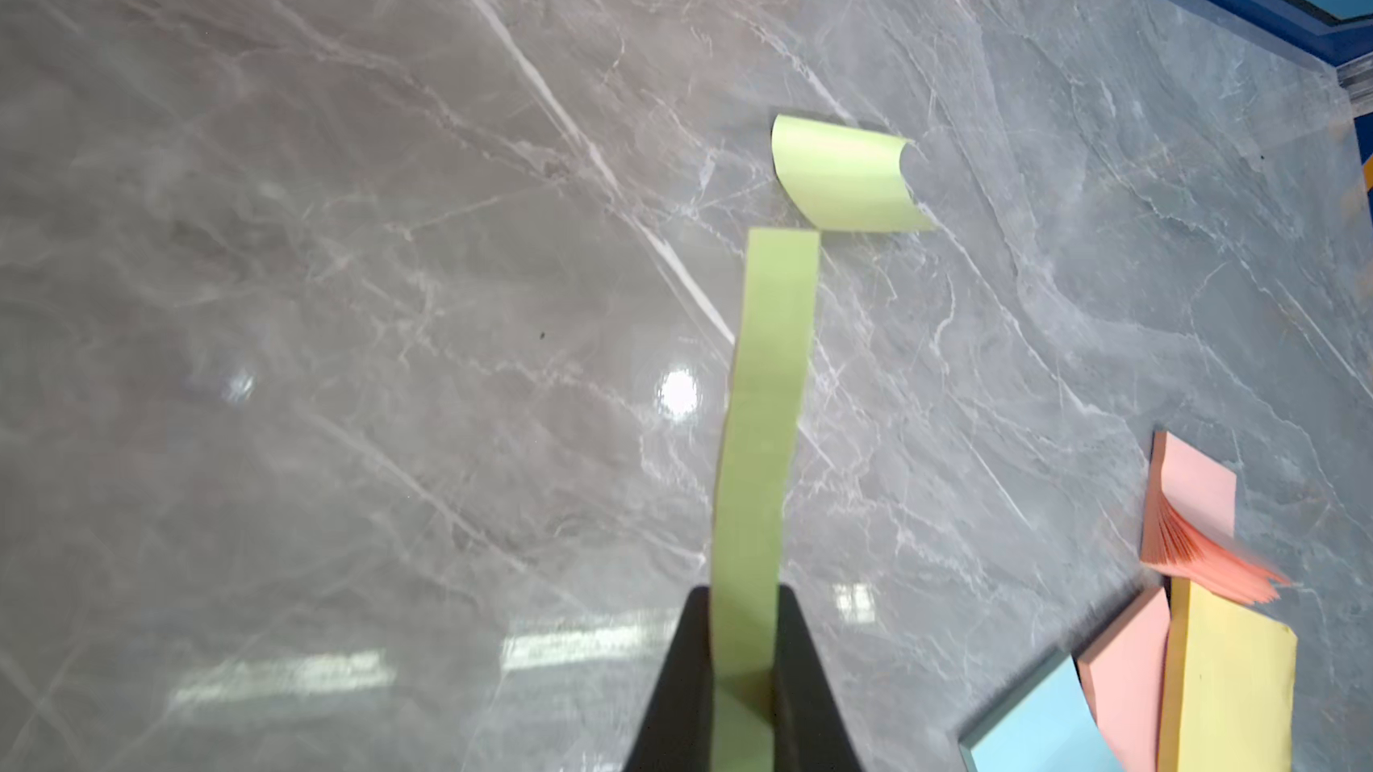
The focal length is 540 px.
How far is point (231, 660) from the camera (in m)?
0.159
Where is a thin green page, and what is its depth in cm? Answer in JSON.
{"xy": [838, 167], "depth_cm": 26.4}
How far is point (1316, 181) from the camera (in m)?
0.480
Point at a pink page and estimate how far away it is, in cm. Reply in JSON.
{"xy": [1124, 661], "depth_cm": 29.0}
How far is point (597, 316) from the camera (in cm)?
21.4
